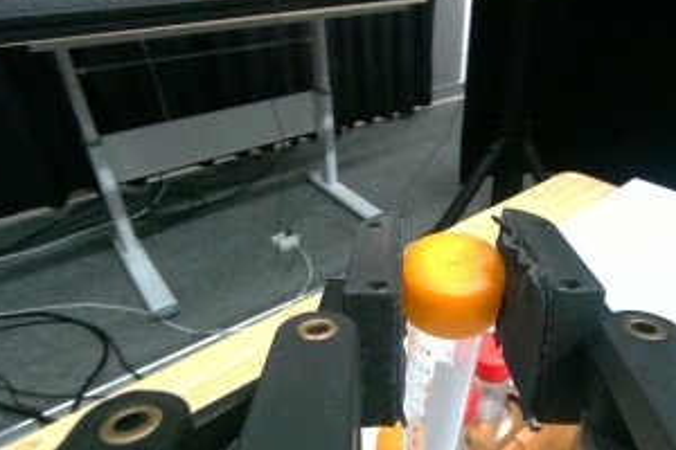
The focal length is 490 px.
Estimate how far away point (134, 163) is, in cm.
147.5
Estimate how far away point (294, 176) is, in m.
2.034
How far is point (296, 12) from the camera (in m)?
1.060
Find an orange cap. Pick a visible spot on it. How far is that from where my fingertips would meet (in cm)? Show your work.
Where the fingertips would meet: at (450, 265), depth: about 11.2 cm
Orange cap: at (454, 268), depth: about 9.0 cm
Ahead = object depth - fingertip depth = 9.0 - 11.2 = -2.2 cm
Right of the fingertips: about -0.1 cm
Down from the fingertips: about -0.1 cm
Distance = sqrt(ahead^2 + right^2 + down^2) = sqrt((-2.2)^2 + (-0.1)^2 + (-0.1)^2) = 2.2 cm
